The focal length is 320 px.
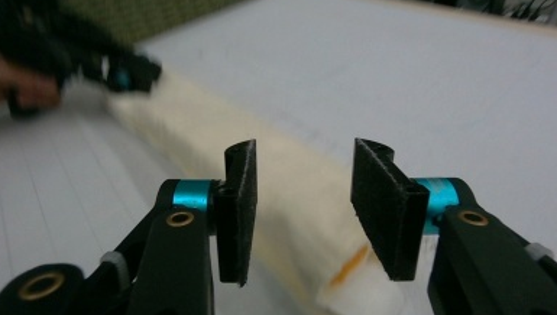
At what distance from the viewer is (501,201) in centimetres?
18.4

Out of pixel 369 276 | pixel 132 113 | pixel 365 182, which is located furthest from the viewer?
pixel 132 113

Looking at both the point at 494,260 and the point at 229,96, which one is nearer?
the point at 494,260

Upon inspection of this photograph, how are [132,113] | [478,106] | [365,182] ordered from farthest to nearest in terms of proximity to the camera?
[132,113], [478,106], [365,182]

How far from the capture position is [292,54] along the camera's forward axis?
34.9 centimetres

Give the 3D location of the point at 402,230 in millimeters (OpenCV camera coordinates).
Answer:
(28, 17, 72)

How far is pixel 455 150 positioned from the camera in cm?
21.7

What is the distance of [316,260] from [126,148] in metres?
0.189

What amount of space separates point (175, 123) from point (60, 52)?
12.0 centimetres

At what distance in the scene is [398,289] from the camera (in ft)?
0.508

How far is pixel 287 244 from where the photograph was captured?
16.7cm

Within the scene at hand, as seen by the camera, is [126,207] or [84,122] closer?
[126,207]

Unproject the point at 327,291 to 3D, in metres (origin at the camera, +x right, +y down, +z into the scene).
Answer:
(0.024, 0.065, 0.153)

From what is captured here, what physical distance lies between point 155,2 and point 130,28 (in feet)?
0.160

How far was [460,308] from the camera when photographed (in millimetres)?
63

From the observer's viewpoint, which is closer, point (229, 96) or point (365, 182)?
point (365, 182)

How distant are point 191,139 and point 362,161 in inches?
6.40

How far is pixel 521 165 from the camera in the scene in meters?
0.202

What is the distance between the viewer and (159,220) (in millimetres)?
65

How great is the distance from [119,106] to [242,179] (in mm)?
249

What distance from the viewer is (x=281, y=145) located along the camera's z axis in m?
0.223

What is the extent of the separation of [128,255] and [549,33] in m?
0.422

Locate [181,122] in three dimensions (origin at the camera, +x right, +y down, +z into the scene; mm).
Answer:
(-77, -28, 248)
